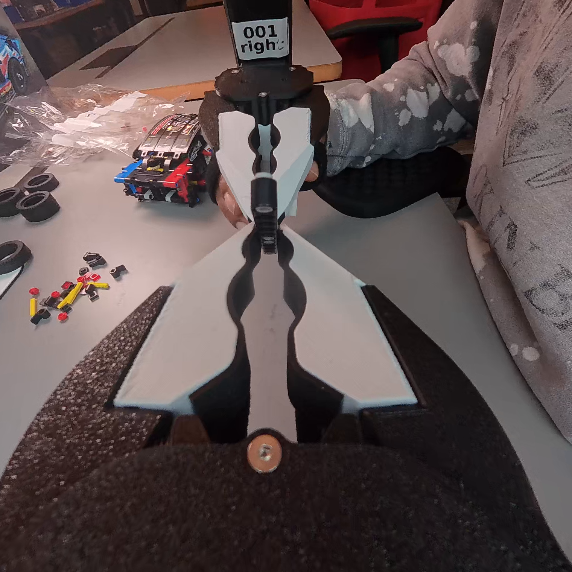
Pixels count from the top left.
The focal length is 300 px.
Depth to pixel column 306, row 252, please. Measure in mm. 113 mm
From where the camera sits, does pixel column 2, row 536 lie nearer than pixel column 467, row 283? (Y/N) Y
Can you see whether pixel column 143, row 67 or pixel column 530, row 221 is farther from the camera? Pixel column 143, row 67
